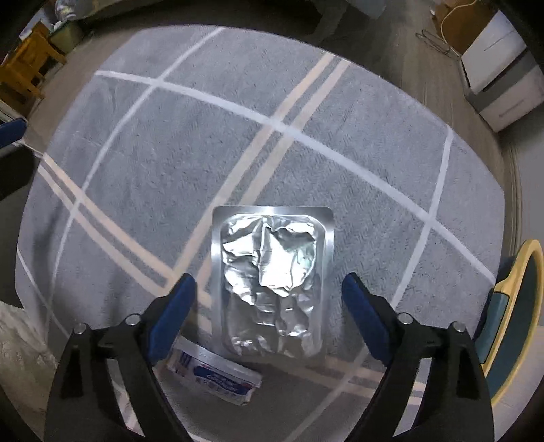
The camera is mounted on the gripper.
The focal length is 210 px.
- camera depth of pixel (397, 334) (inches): 2.4
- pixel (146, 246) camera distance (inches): 4.6
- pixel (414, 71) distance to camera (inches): 16.4
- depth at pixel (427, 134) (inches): 5.0
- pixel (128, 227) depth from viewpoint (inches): 4.7
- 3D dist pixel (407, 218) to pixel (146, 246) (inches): 6.8
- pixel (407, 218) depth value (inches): 4.7
